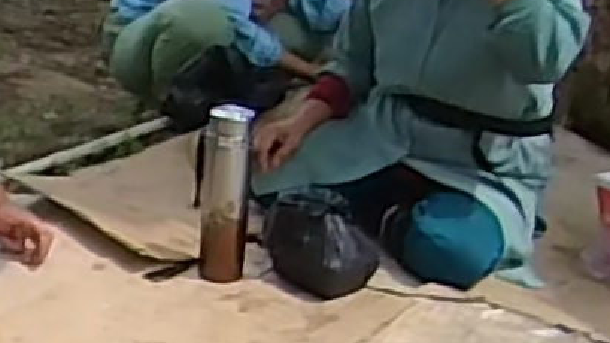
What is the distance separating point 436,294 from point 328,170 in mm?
336

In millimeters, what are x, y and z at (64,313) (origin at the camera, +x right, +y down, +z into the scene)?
(-374, 222, 1624)

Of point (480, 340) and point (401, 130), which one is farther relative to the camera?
point (401, 130)

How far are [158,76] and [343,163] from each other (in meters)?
1.033

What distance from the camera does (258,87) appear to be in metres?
2.981

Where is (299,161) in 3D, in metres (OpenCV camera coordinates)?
(-0.012, -0.018, 2.081)

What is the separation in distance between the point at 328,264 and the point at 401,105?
18.83 inches

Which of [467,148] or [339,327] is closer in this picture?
[339,327]

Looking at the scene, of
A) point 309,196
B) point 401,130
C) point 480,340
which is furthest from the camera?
point 401,130

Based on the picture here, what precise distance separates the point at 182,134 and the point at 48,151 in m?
0.316

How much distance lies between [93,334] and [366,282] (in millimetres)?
553

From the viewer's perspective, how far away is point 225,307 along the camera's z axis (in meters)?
1.744

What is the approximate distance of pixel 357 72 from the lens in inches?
88.81

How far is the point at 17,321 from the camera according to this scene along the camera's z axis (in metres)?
1.580

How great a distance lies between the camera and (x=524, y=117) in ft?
7.189

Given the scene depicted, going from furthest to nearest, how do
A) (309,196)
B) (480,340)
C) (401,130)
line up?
(401,130)
(309,196)
(480,340)

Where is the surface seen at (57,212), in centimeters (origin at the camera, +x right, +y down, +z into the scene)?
(-44.9, 7.5, 190.7)

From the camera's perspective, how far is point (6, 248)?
69.59 inches

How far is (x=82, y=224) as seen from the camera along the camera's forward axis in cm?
186.0

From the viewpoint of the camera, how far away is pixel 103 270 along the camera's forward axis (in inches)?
70.18

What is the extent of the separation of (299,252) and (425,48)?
0.527m

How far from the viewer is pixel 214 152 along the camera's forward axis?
5.905 feet
